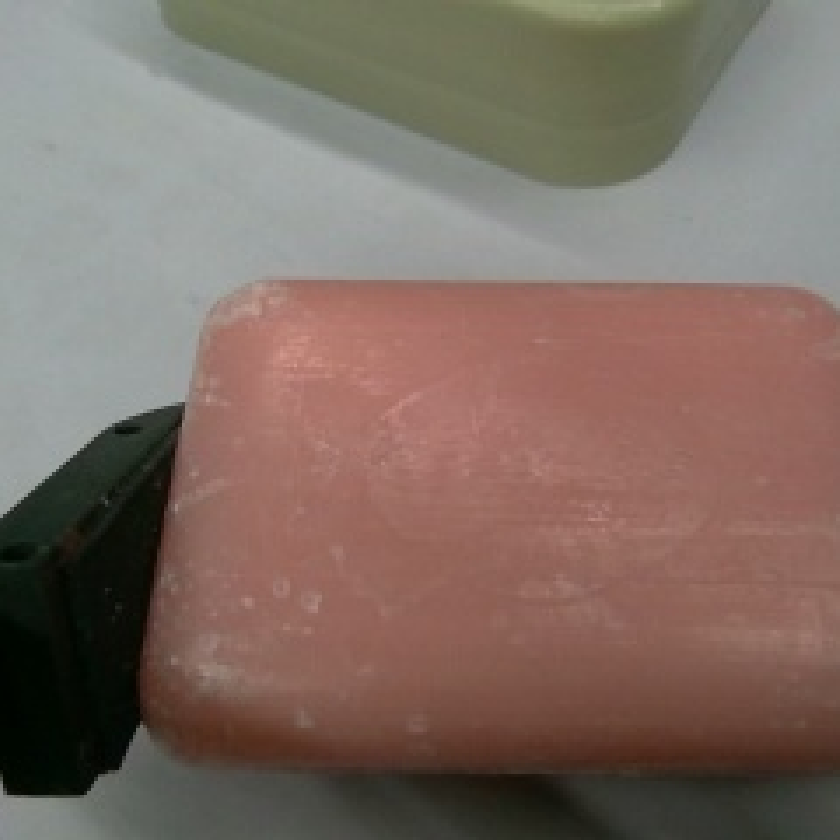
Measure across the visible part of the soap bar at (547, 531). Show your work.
True size ≈ 5.0 cm
Edge pixels: (545, 766), (550, 283)
Apparent size = sqrt((550 - 545)^2 + (766 - 283)^2) = 483 px
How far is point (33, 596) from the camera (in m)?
0.063
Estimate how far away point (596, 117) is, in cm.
12.8
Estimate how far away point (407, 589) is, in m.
0.069
